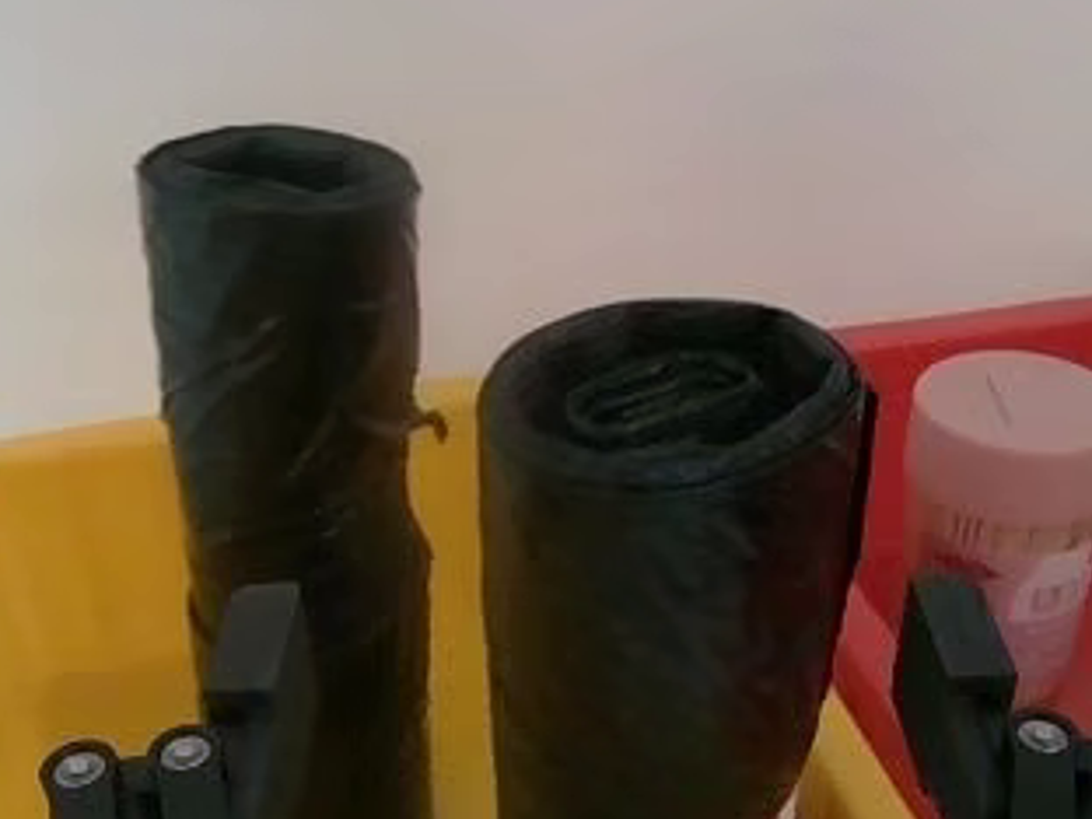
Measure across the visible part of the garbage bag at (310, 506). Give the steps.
Physical size ≈ 4.4 cm
Edges: (182, 510), (406, 504)
Apparent size = √((406 - 182)² + (510 - 504)²) = 224 px
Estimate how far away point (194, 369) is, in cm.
25.5
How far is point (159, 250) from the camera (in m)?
0.248
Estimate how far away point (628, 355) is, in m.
0.180
